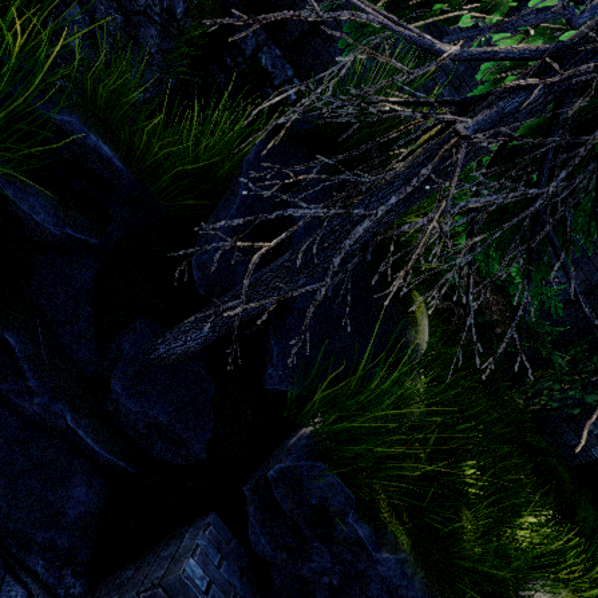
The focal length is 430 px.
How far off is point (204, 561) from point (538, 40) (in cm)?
393

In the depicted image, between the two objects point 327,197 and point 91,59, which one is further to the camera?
point 91,59

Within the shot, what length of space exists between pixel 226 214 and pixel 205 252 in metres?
0.35

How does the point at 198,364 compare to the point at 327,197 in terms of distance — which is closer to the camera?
the point at 198,364

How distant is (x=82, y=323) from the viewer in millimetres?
2973

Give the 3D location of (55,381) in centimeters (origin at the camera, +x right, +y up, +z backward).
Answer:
(-163, -56, -264)

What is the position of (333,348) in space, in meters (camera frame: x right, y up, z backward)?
(0.23, -0.37, -3.13)

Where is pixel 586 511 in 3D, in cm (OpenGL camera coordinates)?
(386, -293, -602)

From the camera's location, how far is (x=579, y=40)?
228cm

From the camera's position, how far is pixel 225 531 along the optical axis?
2556mm

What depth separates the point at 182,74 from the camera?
306 inches

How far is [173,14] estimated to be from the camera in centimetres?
616

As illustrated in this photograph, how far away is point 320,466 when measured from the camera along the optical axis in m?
2.27

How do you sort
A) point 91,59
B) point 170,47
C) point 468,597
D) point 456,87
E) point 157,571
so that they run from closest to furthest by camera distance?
point 157,571
point 468,597
point 91,59
point 170,47
point 456,87

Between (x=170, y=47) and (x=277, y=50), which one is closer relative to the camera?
(x=170, y=47)

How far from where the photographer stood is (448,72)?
320 inches

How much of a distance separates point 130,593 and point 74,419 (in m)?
1.10

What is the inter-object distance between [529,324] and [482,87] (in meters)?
3.47

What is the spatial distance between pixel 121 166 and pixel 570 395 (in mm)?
7109

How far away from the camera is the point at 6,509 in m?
2.47

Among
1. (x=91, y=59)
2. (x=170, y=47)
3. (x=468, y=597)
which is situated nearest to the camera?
(x=468, y=597)

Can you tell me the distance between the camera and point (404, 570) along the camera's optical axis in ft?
7.75

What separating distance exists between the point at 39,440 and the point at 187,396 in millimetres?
1039
